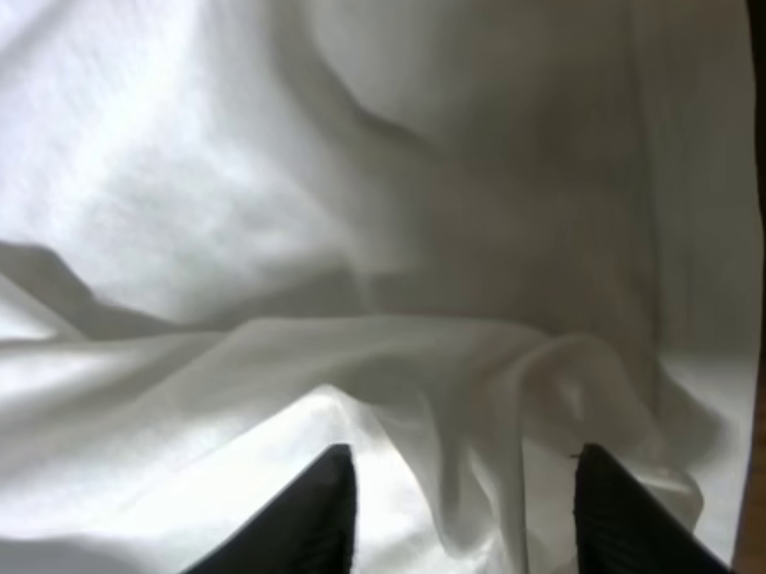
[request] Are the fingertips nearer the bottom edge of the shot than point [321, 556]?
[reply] No.
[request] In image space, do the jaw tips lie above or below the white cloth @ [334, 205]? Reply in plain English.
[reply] The jaw tips appear below the white cloth @ [334, 205] in the 2D image.
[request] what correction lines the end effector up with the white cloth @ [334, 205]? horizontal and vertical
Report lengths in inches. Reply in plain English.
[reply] To aim the arm at the white cloth, jog it 1.0 in left and 1.5 in up.
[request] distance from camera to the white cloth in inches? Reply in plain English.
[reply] From where the picture was taken, the white cloth is about 4.3 in away.
